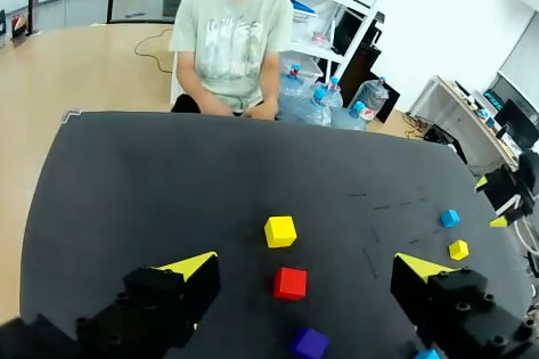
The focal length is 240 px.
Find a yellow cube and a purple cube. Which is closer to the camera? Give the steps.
Yellow cube: at (279, 229), depth ≈ 28.5 cm
Purple cube: at (310, 343), depth ≈ 20.2 cm
Comparison: 20.2 < 28.5
Closer to the camera: purple cube
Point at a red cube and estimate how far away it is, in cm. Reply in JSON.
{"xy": [290, 280], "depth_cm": 24.7}
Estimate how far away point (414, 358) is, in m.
0.242
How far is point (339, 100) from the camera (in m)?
1.561
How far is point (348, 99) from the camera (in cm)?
208.7
